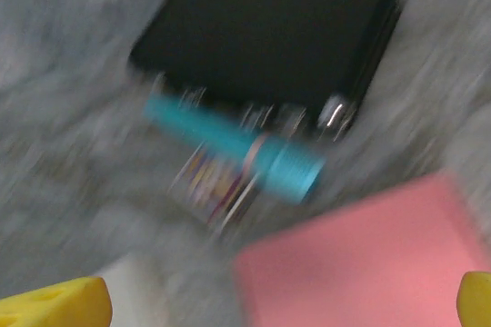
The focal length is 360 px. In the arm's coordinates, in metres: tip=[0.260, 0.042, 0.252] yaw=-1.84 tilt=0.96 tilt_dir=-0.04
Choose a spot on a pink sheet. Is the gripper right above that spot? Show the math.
Pink sheet: at (348, 293)
Going straight down, the gripper lands at: (367, 324)
Offset right in the image ≈ -0.011 m
Offset up in the image ≈ 0.023 m
Image right, in the arm's axes = (cos(yaw), sin(yaw)) = (cos(-1.84), sin(-1.84)) = (-0.266, -0.964)
Image up, in the arm's axes = (-sin(yaw), cos(yaw)) = (0.964, -0.266)
Move = offset right × image right + offset up × image up = -0.011 × (-0.266, -0.964) + 0.023 × (0.964, -0.266) = (0.025, 0.004) m
New position = tip + move = (0.260, 0.042) + (0.025, 0.004) = (0.285, 0.046) m
Length of the move = √(0.025² + 0.004²) = 0.025 m
Lined up (within 0.02 m)? 0.025 ≥ 0.02, so no
